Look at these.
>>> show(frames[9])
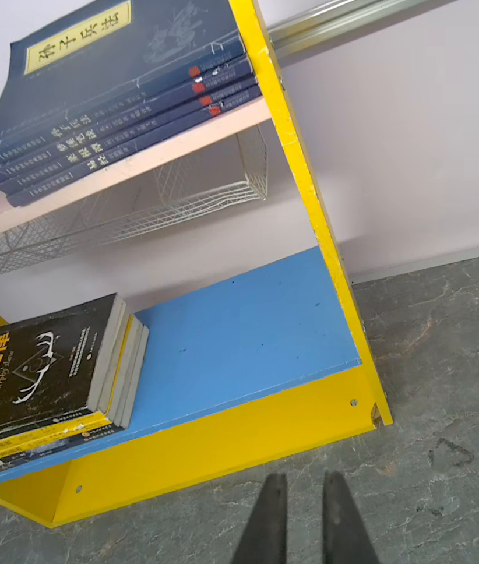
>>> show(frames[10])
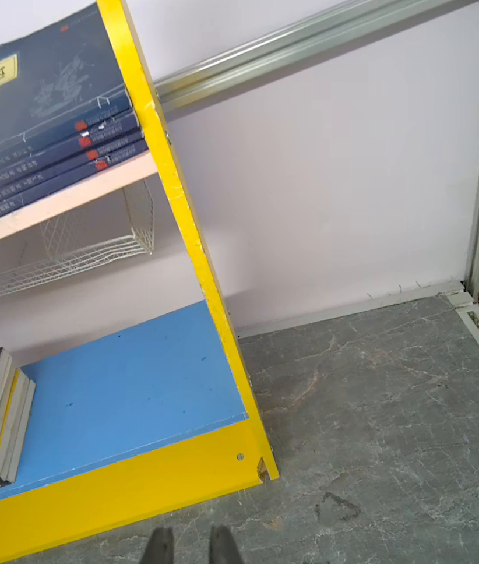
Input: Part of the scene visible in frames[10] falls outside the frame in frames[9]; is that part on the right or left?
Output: right
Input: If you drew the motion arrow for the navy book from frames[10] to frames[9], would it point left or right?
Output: right
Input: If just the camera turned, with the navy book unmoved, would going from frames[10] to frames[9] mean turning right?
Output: no
